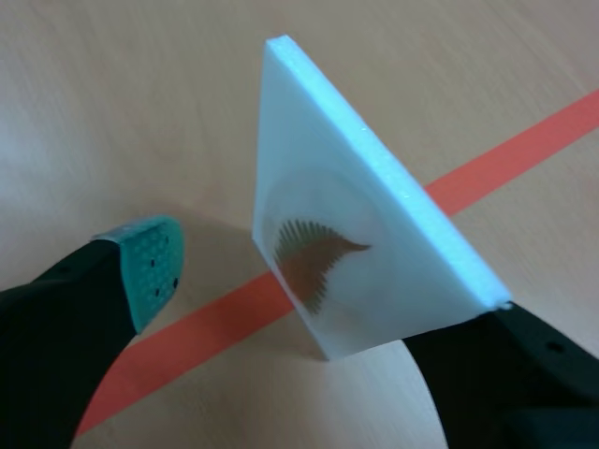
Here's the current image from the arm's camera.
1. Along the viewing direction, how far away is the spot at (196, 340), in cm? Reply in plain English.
The spot at (196, 340) appears at a camera distance of 15.5 centimeters.
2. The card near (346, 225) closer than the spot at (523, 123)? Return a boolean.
true
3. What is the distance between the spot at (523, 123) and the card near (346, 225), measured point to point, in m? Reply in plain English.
The vector from the spot at (523, 123) to the card near (346, 225) has a length of 0.195 meters.
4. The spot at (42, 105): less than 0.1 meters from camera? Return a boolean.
false
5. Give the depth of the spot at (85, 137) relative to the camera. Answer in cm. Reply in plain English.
From where the picture was taken, the spot at (85, 137) is about 18.1 centimeters away.
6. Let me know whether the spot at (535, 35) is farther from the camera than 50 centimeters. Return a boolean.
false
